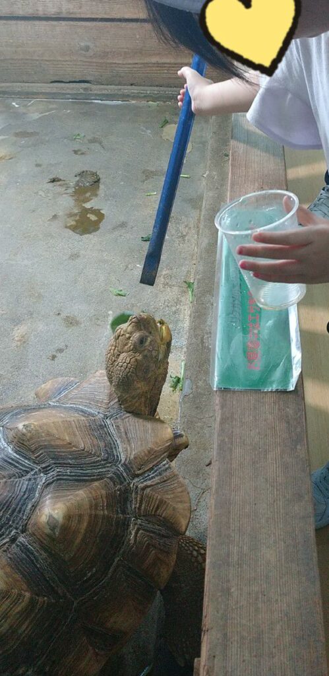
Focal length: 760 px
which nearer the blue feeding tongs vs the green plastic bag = the green plastic bag
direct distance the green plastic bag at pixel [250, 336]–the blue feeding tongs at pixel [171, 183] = 14.9 in
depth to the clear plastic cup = 33.2 in
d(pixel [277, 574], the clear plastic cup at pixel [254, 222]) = 14.9 in
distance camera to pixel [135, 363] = 32.9 in
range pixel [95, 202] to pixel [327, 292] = 23.1 in
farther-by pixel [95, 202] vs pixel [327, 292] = 16.5 in
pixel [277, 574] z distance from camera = 26.2 in
